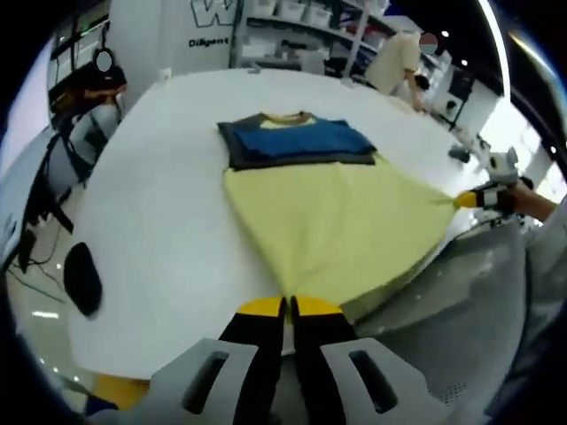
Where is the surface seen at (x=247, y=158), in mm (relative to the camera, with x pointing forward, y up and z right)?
(300, 91, -66)

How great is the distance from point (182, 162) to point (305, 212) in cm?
22.8

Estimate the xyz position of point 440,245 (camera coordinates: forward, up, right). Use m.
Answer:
(0.272, -0.062, 0.295)

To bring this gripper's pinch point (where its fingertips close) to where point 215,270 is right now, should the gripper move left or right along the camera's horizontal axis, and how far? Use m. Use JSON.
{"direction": "left", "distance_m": 0.077}

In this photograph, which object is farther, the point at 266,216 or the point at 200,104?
the point at 200,104

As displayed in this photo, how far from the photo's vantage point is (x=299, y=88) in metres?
0.653

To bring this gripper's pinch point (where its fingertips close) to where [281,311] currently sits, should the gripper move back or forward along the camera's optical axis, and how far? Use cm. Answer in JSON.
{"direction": "back", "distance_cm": 3.3}

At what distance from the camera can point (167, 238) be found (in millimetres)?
202

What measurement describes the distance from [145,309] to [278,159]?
0.295m

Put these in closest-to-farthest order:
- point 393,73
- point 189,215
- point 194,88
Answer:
point 189,215 → point 194,88 → point 393,73

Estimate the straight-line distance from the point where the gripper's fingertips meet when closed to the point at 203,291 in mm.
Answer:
107

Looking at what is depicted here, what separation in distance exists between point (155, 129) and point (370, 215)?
1.616ft

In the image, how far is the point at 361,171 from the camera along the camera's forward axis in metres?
0.335

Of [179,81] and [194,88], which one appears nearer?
[194,88]

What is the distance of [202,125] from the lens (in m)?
0.368

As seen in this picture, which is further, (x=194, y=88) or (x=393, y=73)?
(x=393, y=73)

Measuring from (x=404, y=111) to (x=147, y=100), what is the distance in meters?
1.402

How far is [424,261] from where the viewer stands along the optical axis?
0.245 m

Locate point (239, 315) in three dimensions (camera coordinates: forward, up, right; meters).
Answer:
(0.083, -0.051, -0.024)

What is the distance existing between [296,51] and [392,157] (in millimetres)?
2167

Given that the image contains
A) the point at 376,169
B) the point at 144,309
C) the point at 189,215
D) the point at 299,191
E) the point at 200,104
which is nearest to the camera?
the point at 144,309

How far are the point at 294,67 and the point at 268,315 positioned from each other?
239.6cm

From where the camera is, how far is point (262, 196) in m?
0.256

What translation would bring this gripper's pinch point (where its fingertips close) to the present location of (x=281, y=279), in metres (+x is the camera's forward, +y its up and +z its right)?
(0.063, -0.017, -0.004)

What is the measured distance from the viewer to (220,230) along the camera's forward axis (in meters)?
0.223

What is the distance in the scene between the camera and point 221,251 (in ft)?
0.680

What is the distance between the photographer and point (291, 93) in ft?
1.945
